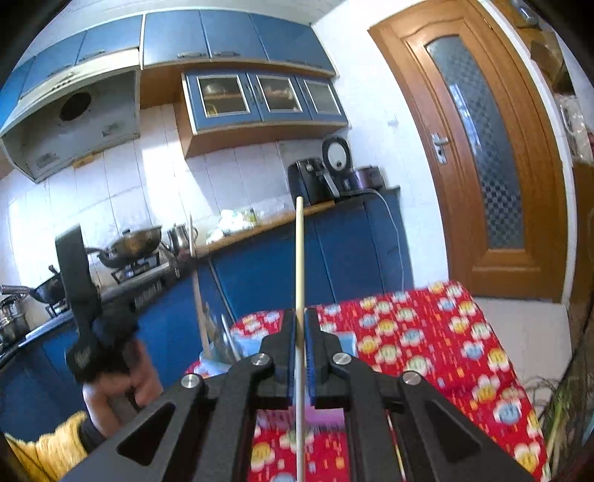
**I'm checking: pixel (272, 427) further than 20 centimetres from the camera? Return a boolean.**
true

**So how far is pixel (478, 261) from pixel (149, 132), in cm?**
209

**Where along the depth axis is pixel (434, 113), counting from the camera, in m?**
0.93

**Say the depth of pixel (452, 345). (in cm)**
26

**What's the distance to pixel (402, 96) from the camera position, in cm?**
104

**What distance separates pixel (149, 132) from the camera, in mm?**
965

